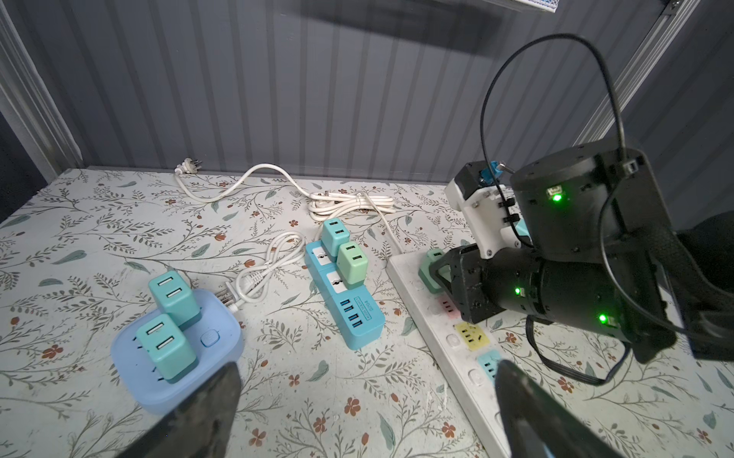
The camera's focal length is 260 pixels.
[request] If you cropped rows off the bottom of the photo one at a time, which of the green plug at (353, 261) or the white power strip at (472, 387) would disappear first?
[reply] the white power strip
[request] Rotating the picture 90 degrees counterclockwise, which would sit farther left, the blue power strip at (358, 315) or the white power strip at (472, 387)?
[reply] the blue power strip
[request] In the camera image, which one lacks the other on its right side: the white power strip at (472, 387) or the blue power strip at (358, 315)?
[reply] the white power strip
